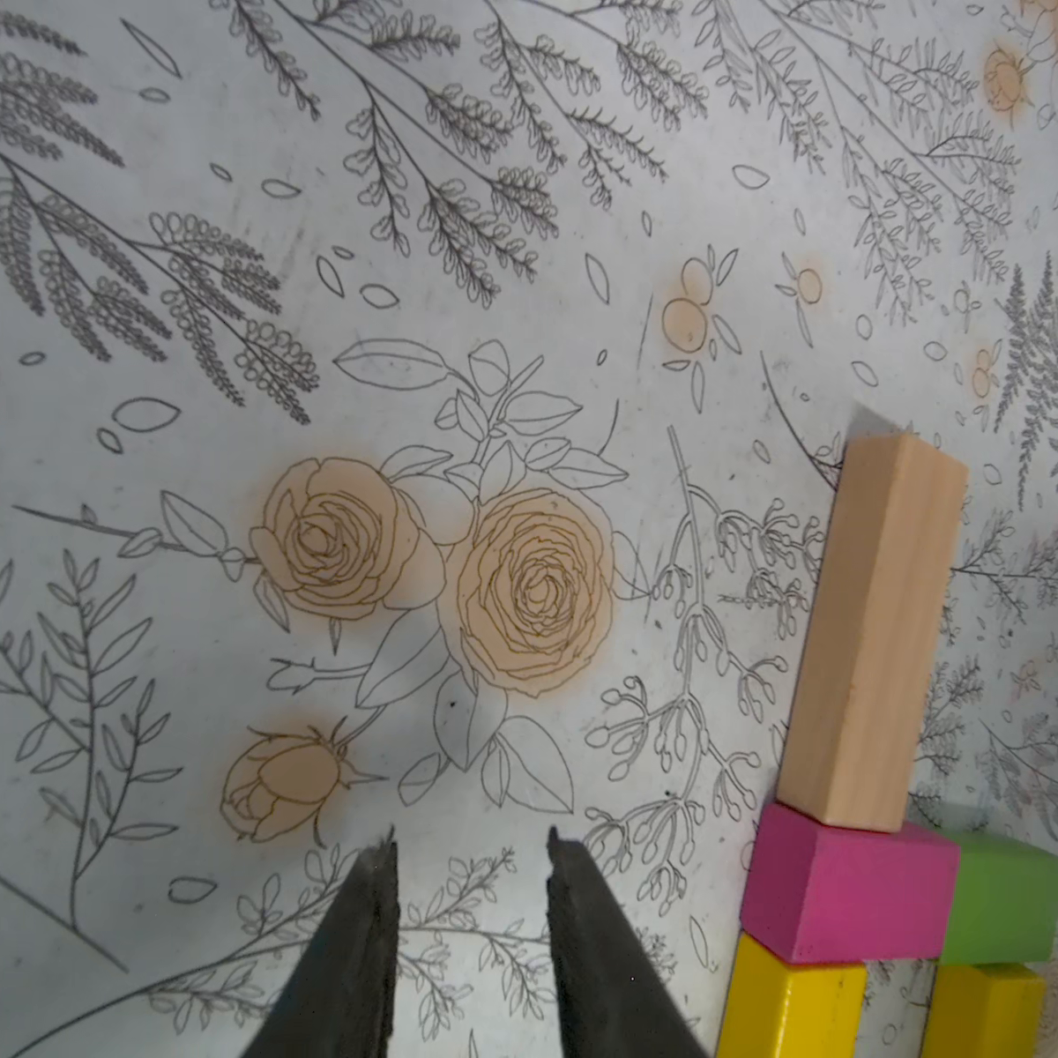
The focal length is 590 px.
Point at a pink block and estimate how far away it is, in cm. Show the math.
Location: (850, 894)
Opposite edges: (838, 962), (858, 829)
Size in pixels = sqrt((858 - 838)**2 + (962 - 829)**2) = 134 px
True size ~ 3.0 cm
Distance from the camera = focal length * true size / size in pixels = 590 * 3.0 / 134 = 13.2 cm
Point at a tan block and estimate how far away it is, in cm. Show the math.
Location: (873, 629)
Opposite edges: (836, 825), (910, 434)
Size in pixels = sqrt((910 - 836)**2 + (825 - 434)**2) = 398 px
True size ~ 8.7 cm
Distance from the camera = focal length * true size / size in pixels = 590 * 8.7 / 398 = 12.9 cm
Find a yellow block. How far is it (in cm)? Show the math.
Location: (791, 1011)
Opposite edges: (728, 995), (859, 1021)
Size in pixels = sqrt((859 - 728)**2 + (1021 - 995)**2) = 134 px
True size ~ 3.2 cm
Distance from the camera = focal length * true size / size in pixels = 590 * 3.2 / 134 = 14.1 cm
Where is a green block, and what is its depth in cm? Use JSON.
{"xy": [1009, 887], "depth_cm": 16.9}
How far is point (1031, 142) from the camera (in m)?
0.18
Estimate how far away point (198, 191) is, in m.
0.09
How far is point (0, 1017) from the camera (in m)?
0.08
